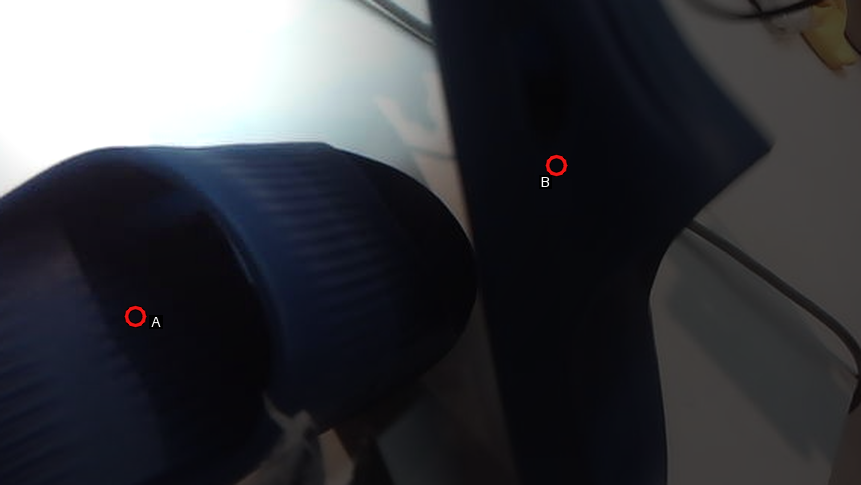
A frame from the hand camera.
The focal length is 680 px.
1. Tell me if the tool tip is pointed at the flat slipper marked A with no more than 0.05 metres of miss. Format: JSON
{"result": false}
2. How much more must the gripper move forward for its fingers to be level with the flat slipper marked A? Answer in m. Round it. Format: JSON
{"result_m": 0.11}
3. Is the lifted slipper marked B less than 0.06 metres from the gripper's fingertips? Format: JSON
{"result": false}
